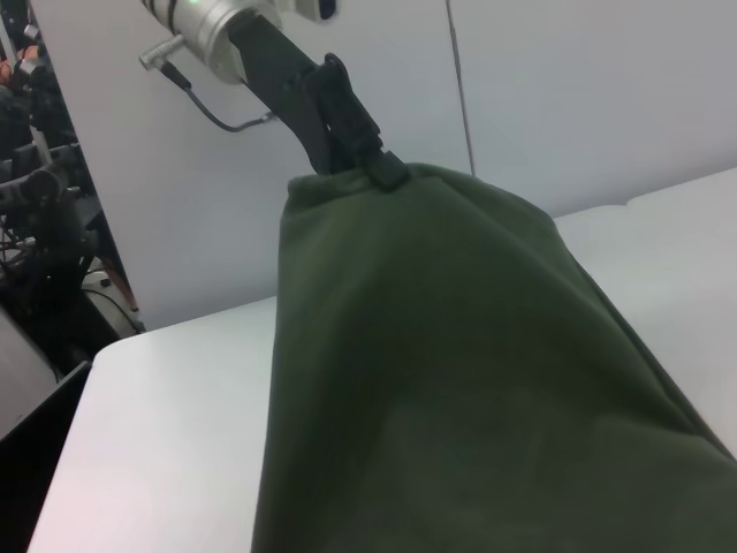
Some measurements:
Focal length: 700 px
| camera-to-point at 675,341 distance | 49.0 cm. |
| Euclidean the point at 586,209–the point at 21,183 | 116.6 cm. |
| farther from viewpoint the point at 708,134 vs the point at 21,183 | The point at 21,183. |
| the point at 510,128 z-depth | 78.5 cm. |
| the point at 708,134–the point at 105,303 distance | 140.5 cm. |
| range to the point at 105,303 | 173.0 cm. |
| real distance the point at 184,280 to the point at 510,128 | 39.8 cm. |
